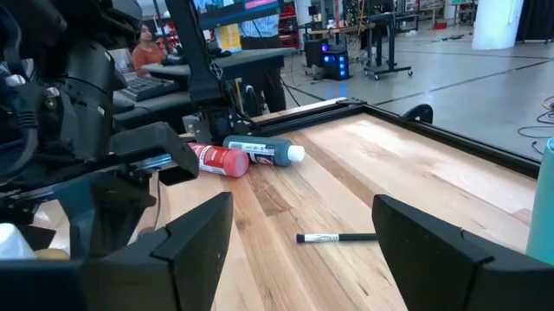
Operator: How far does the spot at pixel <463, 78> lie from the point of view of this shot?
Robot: 411.0 centimetres or so.
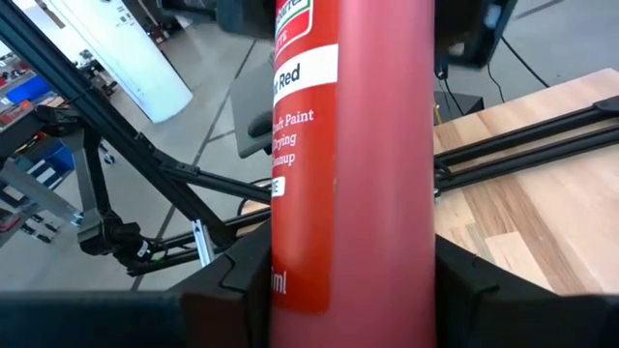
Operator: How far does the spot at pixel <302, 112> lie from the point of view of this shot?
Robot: 7.5 centimetres or so.
